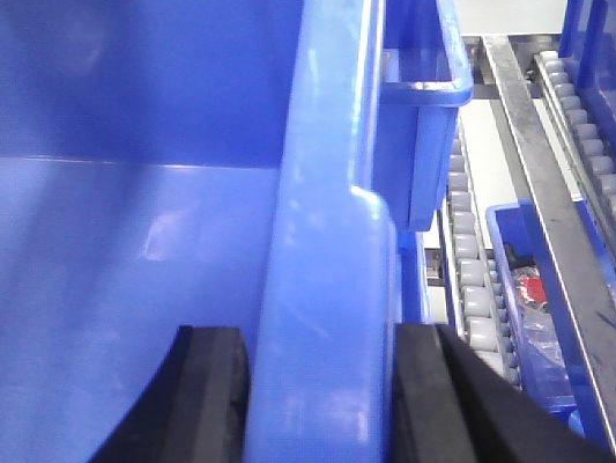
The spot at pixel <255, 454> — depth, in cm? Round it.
8 centimetres
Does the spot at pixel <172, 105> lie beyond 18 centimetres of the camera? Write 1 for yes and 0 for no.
1
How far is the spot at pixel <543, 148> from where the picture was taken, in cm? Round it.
69 centimetres
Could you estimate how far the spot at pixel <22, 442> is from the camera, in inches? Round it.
10 inches
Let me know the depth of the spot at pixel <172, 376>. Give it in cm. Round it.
9 centimetres
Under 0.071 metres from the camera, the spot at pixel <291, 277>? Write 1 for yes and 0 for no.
0
